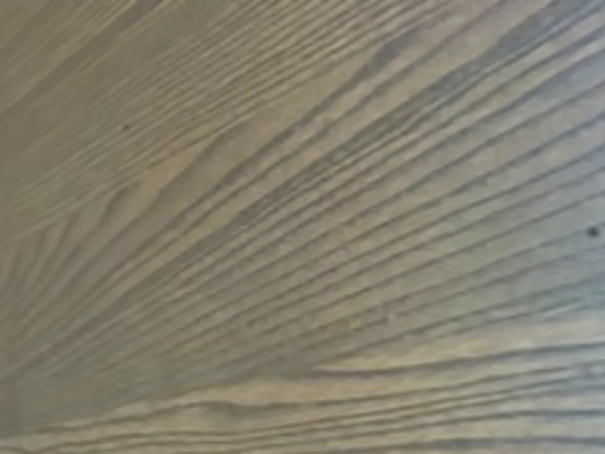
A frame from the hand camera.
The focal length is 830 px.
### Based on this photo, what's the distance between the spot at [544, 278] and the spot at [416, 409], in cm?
About 7 centimeters, straight-line.

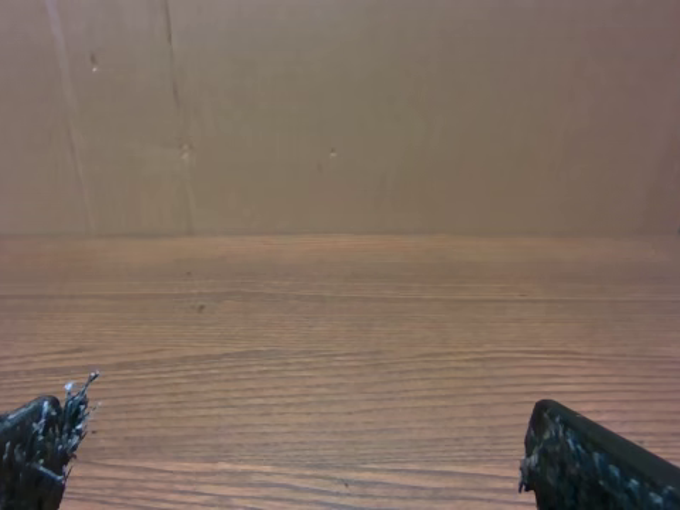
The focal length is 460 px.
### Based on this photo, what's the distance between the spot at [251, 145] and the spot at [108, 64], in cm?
About 20 centimeters, straight-line.

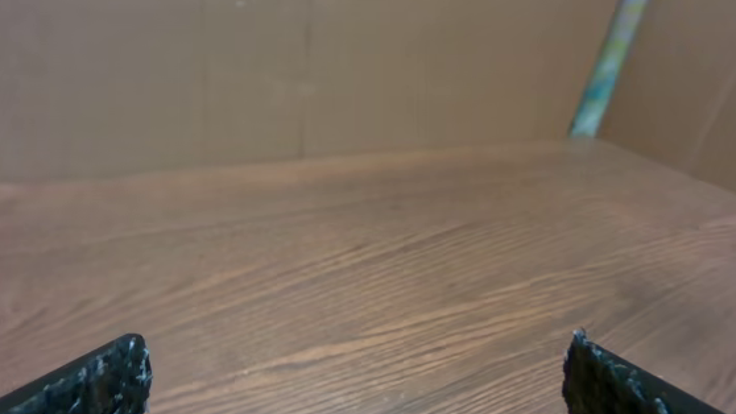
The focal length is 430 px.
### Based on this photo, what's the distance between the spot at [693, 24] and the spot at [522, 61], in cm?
About 34 centimeters, straight-line.

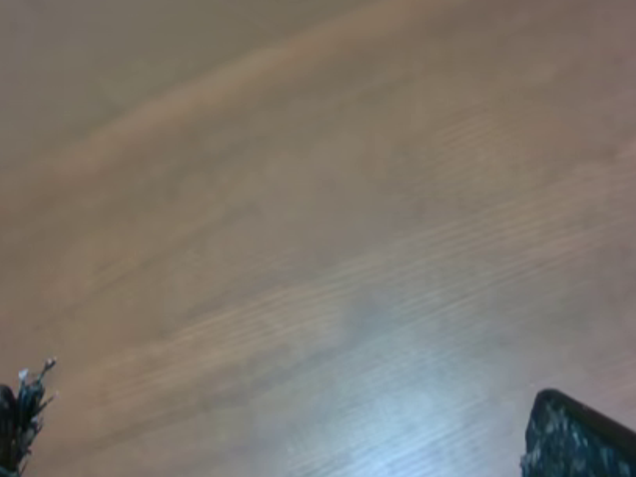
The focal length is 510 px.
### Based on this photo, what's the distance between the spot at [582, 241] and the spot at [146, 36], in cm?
About 55 centimeters, straight-line.

